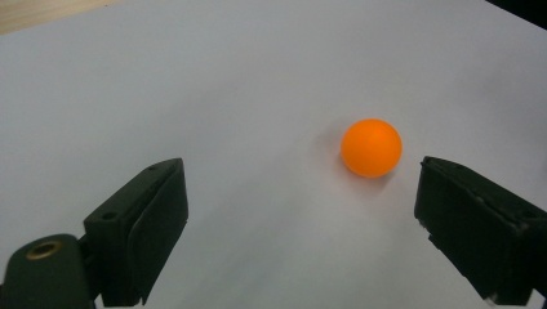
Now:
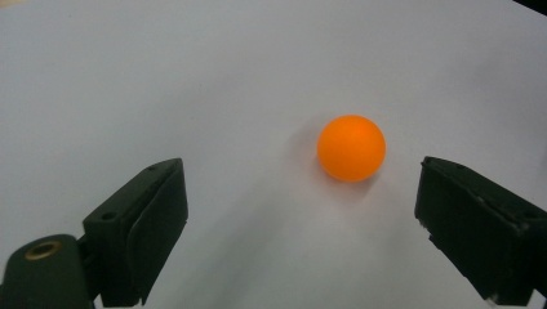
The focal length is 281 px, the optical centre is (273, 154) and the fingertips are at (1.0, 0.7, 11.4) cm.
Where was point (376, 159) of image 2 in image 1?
[393, 157]
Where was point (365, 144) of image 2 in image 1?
[383, 145]
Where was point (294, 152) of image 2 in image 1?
[318, 151]
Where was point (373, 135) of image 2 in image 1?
[391, 137]
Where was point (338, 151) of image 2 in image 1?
[360, 150]
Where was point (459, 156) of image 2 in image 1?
[466, 158]
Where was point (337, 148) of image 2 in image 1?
[359, 147]
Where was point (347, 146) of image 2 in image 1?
[368, 145]
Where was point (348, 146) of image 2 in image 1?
[369, 145]
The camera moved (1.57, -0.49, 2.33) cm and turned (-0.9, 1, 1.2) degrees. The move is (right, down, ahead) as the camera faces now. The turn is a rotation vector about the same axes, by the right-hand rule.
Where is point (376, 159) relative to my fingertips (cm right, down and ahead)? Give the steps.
Match in image 1: (393, 157)
Lens distortion: small
Without the rotation = (393, 157) rotated by (0.9, -1, -1.2) degrees = (387, 150)
Shift in x = 387 - 376 = 11 px
Pixels from centre = 387 - 273 = 114 px
Depth = (focal length * move right - pixels from centre * move ahead) / shift = (281 * 1.57 - 114 * 2.33) / 11 = (441.17 - 265.62) / 11 = 175.55 / 11 = 16.0 cm
Right of the camera = (x - centre x) * depth / focal length = (376 - 273) * 16.0 / 281 = 5.9 cm
Down from the camera = (y - centre y) * depth / focal length = (159 - 154) * 16.0 / 281 = 0.3 cm
From the fingertips = (right, down, depth) - fingertips = (5.9, 0.3, 16.0) - (1.0, 0.7, 11.4) = (4.9, -0.4, 4.6) cm
Between the fingers? no
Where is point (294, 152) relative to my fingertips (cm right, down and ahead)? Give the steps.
Match in image 1: (318, 151)
Lens distortion: small
Without the rotation = (318, 151) rotated by (0.9, -1, -1.2) degrees = (313, 146)
Shift in x = 313 - 294 = 19 px
Pixels from centre = 313 - 273 = 40 px
Depth = (focal length * move right - pixels from centre * move ahead) / shift = (281 * 1.57 - 40 * 2.33) / 19 = (441.17 - 93.2) / 19 = 347.97 / 19 = 18.3 cm
Right of the camera = (x - centre x) * depth / focal length = (294 - 273) * 18.3 / 281 = 1.4 cm
Down from the camera = (y - centre y) * depth / focal length = (152 - 154) * 18.3 / 281 = -0.1 cm
From the fingertips = (right, down, depth) - fingertips = (1.4, -0.1, 18.3) - (1.0, 0.7, 11.4) = (0.4, -0.8, 6.9) cm
Between the fingers? no
